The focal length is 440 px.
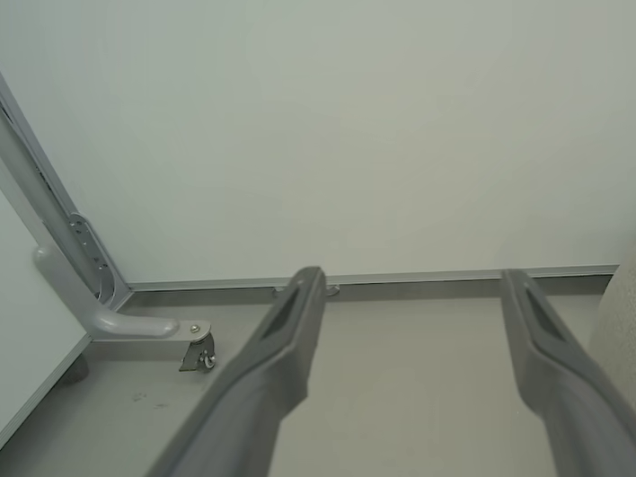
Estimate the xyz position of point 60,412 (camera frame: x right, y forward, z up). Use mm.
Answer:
(-422, 794, -290)

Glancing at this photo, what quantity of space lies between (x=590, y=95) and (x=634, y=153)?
110 millimetres

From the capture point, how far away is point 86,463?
0.691 m

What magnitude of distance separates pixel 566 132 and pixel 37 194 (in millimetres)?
798

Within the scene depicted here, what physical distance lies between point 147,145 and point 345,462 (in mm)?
553

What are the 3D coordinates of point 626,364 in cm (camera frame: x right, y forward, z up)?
(25.3, 32.2, -10.5)

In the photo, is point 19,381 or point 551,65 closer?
point 551,65

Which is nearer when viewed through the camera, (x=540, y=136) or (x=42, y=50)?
(x=540, y=136)

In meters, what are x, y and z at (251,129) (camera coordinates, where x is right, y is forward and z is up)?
(-0.095, 0.674, 0.159)

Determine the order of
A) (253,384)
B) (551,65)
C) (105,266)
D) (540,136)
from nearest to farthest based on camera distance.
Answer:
(253,384) → (551,65) → (540,136) → (105,266)

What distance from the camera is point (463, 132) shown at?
59.3 centimetres

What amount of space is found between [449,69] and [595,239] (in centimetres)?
35.1

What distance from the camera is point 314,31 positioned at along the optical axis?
22.55 inches

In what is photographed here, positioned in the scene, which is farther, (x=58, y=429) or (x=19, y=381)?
(x=58, y=429)

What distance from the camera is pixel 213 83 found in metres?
0.648

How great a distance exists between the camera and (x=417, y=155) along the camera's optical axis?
631 millimetres

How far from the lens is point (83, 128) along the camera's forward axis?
741 millimetres

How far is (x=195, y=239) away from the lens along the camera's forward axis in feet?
2.693

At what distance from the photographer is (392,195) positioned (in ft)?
2.221

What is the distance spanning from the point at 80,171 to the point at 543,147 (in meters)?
0.733

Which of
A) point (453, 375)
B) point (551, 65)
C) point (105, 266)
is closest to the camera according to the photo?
point (551, 65)

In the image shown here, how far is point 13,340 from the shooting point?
0.687 meters

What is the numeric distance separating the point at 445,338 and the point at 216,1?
591mm
